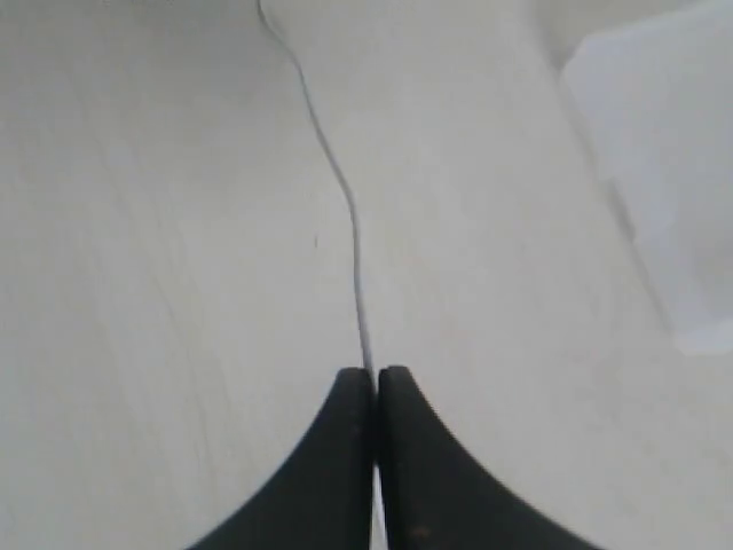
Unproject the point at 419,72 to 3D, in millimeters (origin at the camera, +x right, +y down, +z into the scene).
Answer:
(20, -66, 207)

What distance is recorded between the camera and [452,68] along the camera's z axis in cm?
20.8

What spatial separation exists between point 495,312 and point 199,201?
11.1 cm

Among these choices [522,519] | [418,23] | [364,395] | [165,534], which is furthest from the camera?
[418,23]

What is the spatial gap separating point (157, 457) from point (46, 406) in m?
0.04

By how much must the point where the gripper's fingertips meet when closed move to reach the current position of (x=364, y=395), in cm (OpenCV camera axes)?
(-0.2, -0.8, -1.8)

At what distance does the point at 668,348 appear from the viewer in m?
0.20

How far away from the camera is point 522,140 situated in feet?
0.68

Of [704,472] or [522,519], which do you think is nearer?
[522,519]

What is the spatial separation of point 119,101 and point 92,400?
0.341ft

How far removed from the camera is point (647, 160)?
205 mm

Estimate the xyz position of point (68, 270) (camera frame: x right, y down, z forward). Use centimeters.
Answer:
(-10.2, 0.6, 19.5)

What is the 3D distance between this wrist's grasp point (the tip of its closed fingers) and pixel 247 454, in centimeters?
8.8

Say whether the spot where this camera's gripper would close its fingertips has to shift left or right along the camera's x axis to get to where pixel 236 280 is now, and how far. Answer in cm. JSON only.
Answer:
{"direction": "left", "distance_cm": 4.6}

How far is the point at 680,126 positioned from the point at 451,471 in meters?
0.18

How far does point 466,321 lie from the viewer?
19.8cm

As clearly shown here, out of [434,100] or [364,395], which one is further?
[434,100]

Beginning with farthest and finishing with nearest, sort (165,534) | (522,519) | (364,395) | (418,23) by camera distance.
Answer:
(418,23), (165,534), (364,395), (522,519)

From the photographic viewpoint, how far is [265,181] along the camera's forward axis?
201 mm

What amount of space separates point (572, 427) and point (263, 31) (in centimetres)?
17.7

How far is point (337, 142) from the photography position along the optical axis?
204 mm

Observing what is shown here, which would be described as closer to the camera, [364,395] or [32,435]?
[364,395]

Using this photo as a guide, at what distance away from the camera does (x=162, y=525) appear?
0.611 feet

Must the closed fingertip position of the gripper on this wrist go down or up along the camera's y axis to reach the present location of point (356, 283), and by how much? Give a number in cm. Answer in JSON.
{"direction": "up", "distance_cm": 2.3}

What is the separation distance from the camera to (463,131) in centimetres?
20.5

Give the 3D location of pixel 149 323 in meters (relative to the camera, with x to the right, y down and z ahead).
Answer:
(-0.074, 0.024, 0.194)

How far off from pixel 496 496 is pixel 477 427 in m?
0.13
